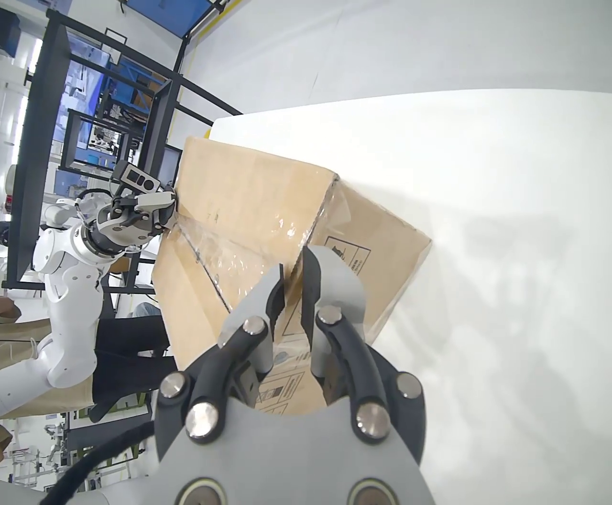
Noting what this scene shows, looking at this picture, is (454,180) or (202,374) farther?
(454,180)

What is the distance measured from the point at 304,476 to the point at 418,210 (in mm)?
248

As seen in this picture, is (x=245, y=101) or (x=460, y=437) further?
(x=245, y=101)

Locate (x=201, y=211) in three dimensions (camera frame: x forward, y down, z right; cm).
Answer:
(24.4, -4.5, -10.3)

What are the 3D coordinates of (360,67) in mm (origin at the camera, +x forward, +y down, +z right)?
(1037, -897, 300)

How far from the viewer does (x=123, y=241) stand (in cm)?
31.5

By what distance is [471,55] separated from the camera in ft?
2.332

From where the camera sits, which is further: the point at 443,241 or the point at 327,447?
the point at 443,241

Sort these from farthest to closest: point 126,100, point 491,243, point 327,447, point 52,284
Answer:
1. point 126,100
2. point 52,284
3. point 491,243
4. point 327,447

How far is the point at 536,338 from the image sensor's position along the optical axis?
6.38 inches

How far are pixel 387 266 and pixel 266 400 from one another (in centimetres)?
14.4

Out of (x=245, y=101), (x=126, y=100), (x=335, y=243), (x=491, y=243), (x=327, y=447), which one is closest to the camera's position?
(x=327, y=447)

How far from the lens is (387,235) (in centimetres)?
17.0

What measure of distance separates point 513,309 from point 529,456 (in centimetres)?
11.2

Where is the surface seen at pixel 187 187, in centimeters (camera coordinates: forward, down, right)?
(29.1, -8.5, -14.1)

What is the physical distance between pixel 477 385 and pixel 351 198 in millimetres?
197

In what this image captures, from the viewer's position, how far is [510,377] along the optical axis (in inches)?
6.74

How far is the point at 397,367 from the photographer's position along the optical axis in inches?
9.45

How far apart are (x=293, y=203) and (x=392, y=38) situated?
1.298m

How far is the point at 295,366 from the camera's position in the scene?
17.6cm

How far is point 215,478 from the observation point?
0.047 meters

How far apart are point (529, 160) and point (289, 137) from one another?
0.354 metres

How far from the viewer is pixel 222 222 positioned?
0.667ft
